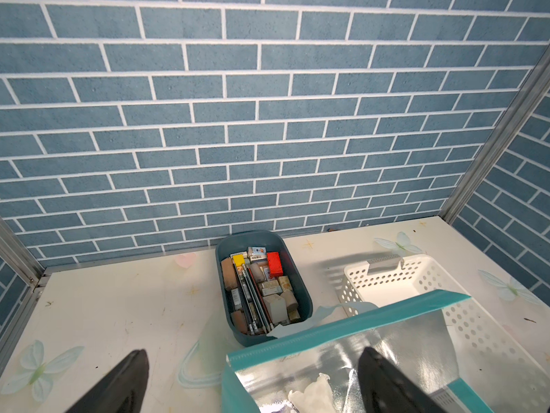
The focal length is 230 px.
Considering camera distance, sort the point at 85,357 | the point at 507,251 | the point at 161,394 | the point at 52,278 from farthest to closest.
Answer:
the point at 507,251, the point at 52,278, the point at 85,357, the point at 161,394

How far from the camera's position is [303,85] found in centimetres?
46.4

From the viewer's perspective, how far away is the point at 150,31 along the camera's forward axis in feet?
1.096

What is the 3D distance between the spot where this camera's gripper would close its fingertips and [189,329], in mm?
422

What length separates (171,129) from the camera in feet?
1.385

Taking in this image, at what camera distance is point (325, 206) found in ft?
2.210

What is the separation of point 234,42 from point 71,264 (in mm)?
615

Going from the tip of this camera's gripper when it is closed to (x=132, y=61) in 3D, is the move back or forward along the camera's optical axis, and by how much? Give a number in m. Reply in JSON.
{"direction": "forward", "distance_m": 0.254}

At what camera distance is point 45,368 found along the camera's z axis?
1.176ft

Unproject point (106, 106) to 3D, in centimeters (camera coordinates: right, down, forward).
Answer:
(-28.3, -15.6, 36.8)

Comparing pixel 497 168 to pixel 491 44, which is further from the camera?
pixel 497 168

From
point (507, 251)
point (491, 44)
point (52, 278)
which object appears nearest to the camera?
point (52, 278)

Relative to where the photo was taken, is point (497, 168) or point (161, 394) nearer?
point (161, 394)

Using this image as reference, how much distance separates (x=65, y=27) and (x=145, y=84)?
0.355ft

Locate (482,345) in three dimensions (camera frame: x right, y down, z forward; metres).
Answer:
(0.370, 0.235, 0.440)

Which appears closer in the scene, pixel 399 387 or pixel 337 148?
pixel 399 387

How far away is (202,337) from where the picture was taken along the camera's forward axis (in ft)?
1.409

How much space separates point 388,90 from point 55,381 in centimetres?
82.2

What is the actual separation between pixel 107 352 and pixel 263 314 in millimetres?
302

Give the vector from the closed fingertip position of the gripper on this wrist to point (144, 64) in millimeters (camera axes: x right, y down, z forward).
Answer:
(-194, -261, 261)

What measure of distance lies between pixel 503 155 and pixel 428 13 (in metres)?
0.442

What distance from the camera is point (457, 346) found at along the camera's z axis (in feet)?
1.570

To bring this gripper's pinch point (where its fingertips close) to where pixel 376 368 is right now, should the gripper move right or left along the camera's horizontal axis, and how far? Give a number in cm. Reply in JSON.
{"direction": "right", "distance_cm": 4.4}

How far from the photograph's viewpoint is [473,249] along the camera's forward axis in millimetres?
703

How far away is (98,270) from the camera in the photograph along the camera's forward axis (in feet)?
1.695

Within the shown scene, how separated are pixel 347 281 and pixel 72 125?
57.5 cm

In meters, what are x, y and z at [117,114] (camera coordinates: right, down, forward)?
(-0.271, -0.148, 0.380)
